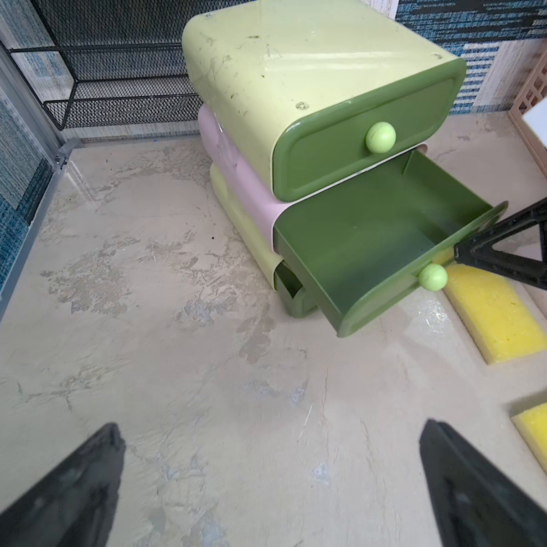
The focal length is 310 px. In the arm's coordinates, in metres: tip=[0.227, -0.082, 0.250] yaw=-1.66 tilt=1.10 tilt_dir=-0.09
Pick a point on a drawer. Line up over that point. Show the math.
Drawer: pixel (320, 152)
Where the gripper would land: (277, 484)
Error right in the picture ≈ 0.032 m
Error up in the picture ≈ 0.190 m
Picture right, in the arm's axes = (cos(yaw), sin(yaw)) = (cos(-1.66), sin(-1.66)) = (-0.089, -0.996)
Picture up, in the arm's axes = (-sin(yaw), cos(yaw)) = (0.996, -0.089)
Move = error right × picture right + error up × picture up = 0.032 × (-0.089, -0.996) + 0.190 × (0.996, -0.089) = (0.186, -0.049) m
New position = tip + move = (0.227, -0.082) + (0.186, -0.049) = (0.413, -0.131) m
Distance to move = √(0.186² + (-0.049)²) = 0.192 m
Lined up before moving (within 0.02 m)? 0.192 ≥ 0.02, so no
